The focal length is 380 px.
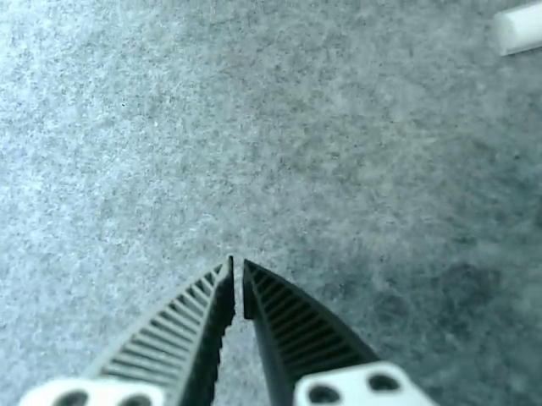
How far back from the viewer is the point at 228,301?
121mm

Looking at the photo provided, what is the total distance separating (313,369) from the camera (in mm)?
83

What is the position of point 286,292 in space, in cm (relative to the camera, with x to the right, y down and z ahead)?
(0.7, 2.6, 11.1)

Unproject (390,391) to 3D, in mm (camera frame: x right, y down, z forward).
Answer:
(24, 36, 73)

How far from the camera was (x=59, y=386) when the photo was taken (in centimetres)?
7.2

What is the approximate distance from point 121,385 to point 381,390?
0.050m

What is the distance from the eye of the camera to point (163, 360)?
8.4cm

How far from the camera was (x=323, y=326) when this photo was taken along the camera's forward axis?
96mm

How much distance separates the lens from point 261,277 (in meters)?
0.119

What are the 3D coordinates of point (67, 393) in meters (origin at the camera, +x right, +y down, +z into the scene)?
(-0.036, 0.036, 0.071)

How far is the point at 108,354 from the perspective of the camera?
0.281 ft

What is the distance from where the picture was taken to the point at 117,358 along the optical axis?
85 millimetres

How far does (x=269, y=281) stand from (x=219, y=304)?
1.7 centimetres

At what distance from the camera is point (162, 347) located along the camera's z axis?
0.088m
